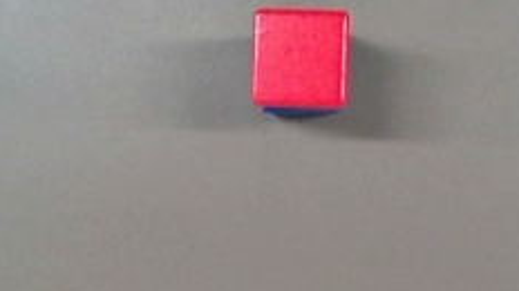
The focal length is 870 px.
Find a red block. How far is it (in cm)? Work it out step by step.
Position in the image: (303, 61)
Edges: (300, 7), (300, 113)
Size in the image = 113 - 7 = 106 px
Real size ≈ 5.4 cm
Distance = focal length × real size / size in the image = 870 × 5.4 / 106 = 44.3 cm
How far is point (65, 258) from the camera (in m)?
0.575
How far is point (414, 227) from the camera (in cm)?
55.8
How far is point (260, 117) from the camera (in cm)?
55.2
